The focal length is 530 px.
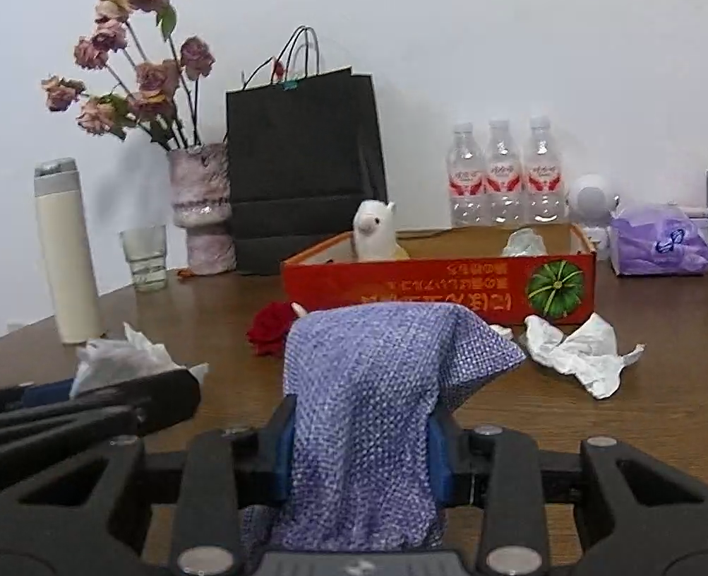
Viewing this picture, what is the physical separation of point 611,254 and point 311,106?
505mm

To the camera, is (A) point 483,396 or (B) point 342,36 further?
(B) point 342,36

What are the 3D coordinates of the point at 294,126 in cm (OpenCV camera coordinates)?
(-9.7, -25.9, 81.2)

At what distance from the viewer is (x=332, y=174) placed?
0.803 metres

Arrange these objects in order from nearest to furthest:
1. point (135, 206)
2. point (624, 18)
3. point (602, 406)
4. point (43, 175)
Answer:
point (602, 406), point (43, 175), point (624, 18), point (135, 206)

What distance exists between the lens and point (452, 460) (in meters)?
0.098

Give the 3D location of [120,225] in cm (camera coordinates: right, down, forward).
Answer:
(-53.6, -14.3, 111.7)

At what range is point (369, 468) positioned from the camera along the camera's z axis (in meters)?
0.120

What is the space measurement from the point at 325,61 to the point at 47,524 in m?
0.926

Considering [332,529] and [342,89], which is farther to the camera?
[342,89]

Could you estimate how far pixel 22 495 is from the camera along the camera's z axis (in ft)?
0.225

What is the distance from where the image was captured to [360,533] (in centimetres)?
11.3

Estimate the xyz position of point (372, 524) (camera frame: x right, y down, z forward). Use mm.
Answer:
(4, 55, 115)

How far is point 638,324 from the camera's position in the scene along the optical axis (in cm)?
45.6

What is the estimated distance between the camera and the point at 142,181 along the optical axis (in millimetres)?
1068

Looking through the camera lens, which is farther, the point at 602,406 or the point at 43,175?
the point at 43,175

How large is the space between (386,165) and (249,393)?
57.7cm

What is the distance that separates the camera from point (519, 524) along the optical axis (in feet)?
0.212

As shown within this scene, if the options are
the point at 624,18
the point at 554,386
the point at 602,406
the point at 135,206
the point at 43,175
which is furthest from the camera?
the point at 135,206

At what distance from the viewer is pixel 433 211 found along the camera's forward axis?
881 millimetres

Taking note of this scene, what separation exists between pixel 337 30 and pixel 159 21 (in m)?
0.316

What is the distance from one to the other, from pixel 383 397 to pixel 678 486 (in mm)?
74

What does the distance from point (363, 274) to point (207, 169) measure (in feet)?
1.591
